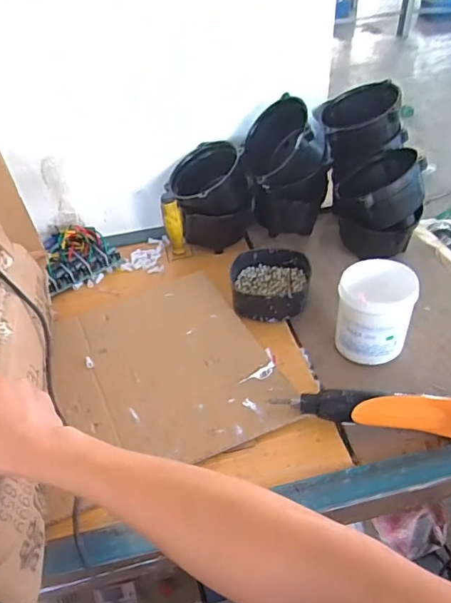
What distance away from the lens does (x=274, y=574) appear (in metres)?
0.254

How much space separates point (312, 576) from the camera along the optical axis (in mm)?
242

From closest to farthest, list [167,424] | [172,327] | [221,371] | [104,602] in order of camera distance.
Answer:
[167,424] < [221,371] < [172,327] < [104,602]

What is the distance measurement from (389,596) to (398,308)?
0.437 metres

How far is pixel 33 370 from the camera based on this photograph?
0.558m

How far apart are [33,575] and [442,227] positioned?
5.720ft

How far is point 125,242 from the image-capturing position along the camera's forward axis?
0.956 meters

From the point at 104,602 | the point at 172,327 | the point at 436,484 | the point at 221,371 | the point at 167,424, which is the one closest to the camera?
the point at 436,484

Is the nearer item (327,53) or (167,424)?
(167,424)

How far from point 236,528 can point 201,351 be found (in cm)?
42.1

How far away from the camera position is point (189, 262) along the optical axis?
2.899 ft

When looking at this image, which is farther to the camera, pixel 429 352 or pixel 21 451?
pixel 429 352

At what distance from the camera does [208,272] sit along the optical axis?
85.0 cm

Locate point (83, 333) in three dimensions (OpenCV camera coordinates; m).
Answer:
(-0.216, 0.053, 0.733)

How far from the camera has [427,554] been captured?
3.397 feet

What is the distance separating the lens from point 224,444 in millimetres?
556

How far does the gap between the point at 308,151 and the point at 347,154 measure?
0.313 feet

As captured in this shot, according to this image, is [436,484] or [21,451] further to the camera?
[436,484]

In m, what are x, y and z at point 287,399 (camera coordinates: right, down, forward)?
(0.076, 0.123, 0.581)

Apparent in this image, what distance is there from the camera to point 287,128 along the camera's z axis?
891 mm

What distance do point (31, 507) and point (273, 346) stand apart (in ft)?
1.252

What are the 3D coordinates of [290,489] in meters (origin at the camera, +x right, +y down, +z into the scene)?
(0.072, 0.211, 0.506)

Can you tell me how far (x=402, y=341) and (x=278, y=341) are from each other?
0.169 meters
